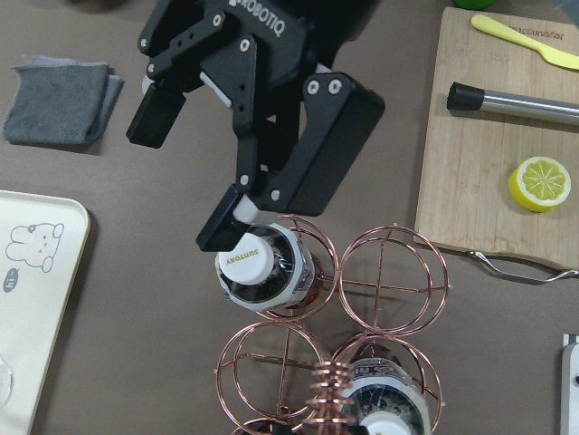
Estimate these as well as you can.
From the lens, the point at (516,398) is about 43.0 centimeters away.
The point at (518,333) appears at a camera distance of 44.9 centimeters.
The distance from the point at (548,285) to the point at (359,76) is 33.7 centimeters.
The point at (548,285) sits 46.3 centimeters from the camera.
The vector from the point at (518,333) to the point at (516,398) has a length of 6.6 centimeters.
